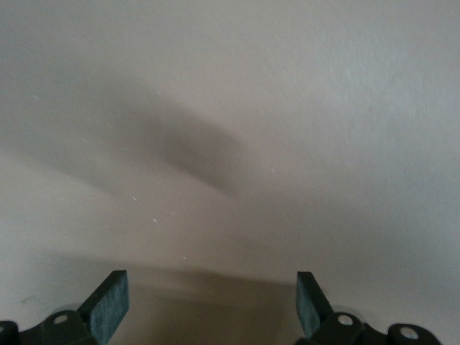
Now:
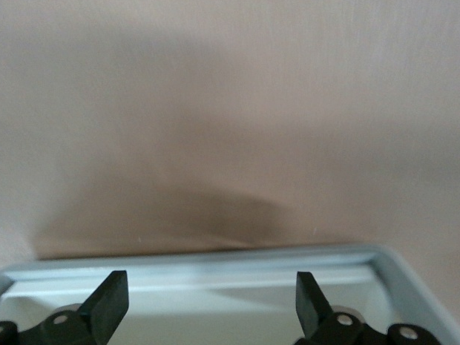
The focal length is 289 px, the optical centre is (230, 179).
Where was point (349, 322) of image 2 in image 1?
on the gripper
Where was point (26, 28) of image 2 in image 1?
[157, 270]
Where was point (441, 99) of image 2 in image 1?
hidden
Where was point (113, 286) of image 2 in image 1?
on the gripper
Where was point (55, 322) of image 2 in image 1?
on the gripper
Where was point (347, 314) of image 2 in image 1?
on the gripper
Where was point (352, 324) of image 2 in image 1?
on the gripper
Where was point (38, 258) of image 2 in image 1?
out of view
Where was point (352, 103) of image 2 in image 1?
hidden
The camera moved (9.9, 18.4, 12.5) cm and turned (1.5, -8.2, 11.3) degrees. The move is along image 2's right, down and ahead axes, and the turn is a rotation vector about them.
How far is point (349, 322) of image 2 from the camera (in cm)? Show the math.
Match in image 1: it moves with the camera, so can't triangulate
Depth by eye ≈ 10.2 cm
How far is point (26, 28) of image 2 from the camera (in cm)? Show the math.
Match in image 1: (157, 270)
Lens distortion: small
With the camera's turn undone = (157, 270) rotated by (-1.5, 8.2, -11.3) degrees = (219, 285)
Parallax in y = 285 - 28 = 257 px
Pixels from centre = 285 - 179 = 106 px
Depth = (focal length × move down - pixels from centre × move ahead) / parallax = (289 × 18.4 - 106 × 12.5) / 257 = (5317.6 - 1325) / 257 = 3992.6 / 257 = 15.5 cm
